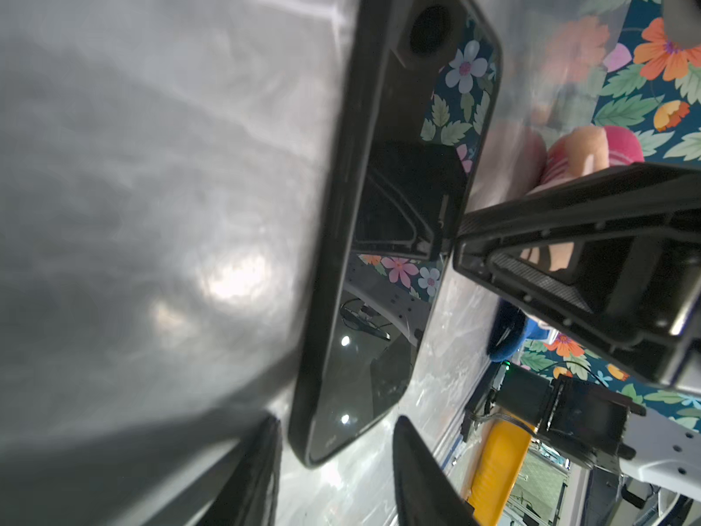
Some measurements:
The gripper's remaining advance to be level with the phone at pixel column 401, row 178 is 3.4 centimetres.
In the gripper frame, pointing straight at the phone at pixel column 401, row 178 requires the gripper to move up.
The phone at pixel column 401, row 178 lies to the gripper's right.
